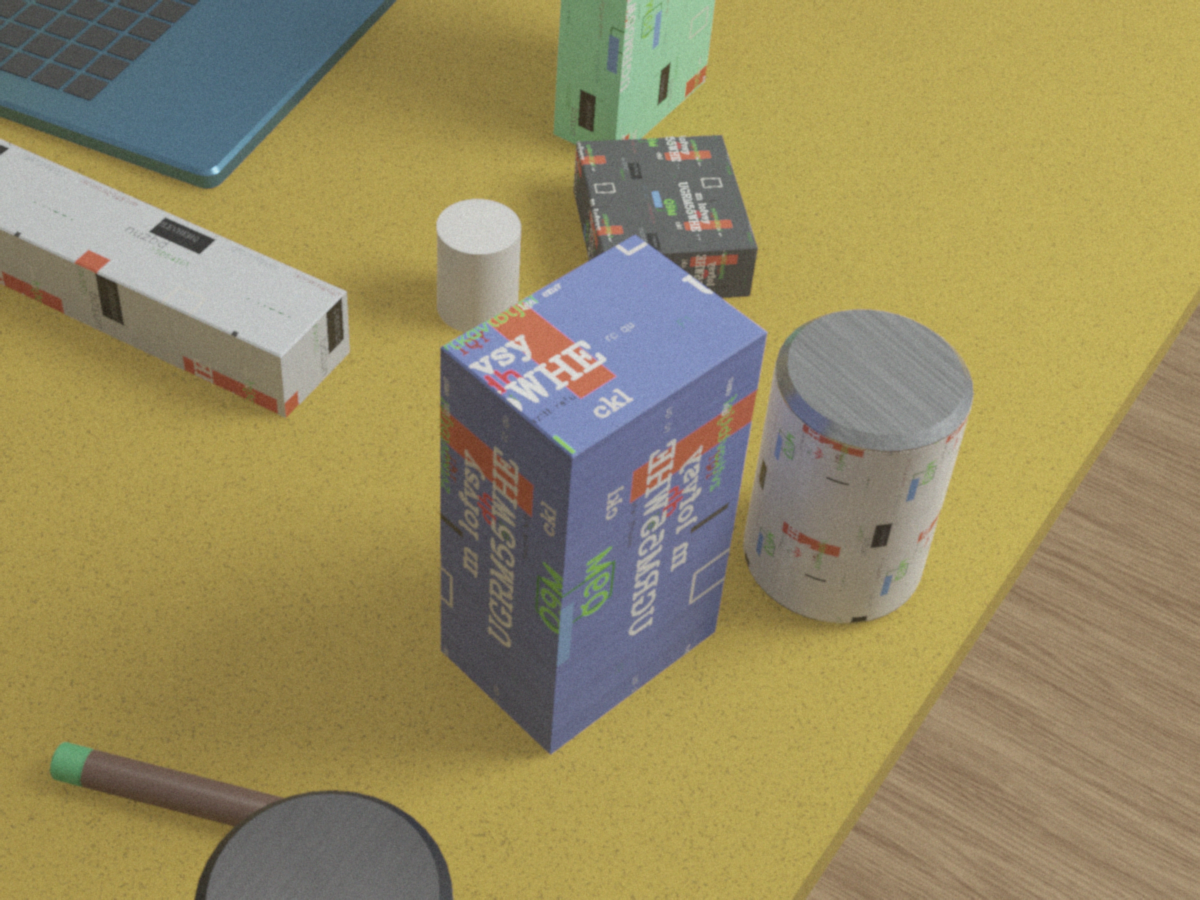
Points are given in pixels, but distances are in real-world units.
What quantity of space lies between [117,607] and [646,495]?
0.771 ft

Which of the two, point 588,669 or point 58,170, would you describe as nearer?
point 588,669

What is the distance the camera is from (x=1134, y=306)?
89.5 centimetres

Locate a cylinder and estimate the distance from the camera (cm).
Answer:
(476, 262), 82.3 cm

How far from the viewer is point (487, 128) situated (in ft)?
3.142

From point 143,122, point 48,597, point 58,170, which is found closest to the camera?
point 48,597

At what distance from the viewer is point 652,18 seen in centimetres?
90.5

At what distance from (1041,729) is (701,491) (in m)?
0.975

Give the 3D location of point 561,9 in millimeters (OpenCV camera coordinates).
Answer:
(-18, -211, 901)

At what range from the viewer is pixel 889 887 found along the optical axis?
56.83 inches

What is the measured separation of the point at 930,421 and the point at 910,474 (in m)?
0.021

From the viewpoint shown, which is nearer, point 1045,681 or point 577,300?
point 577,300

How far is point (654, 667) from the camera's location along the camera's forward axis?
723 mm

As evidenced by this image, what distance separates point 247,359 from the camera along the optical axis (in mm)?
797

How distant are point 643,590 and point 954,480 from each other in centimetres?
19.7

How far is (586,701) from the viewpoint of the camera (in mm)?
697

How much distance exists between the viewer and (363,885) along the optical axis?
53.8 centimetres

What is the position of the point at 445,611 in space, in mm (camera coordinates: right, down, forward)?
(-58, 61, 710)
